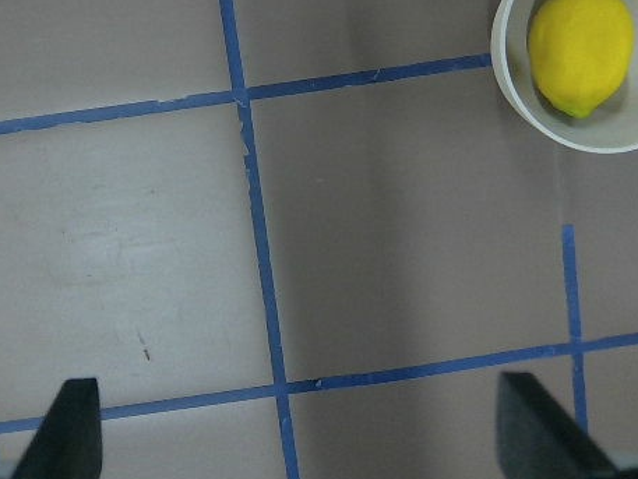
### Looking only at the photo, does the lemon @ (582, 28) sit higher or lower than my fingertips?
higher

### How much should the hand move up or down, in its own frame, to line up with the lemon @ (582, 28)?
up 11.2 cm

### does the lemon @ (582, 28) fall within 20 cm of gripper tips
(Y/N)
N

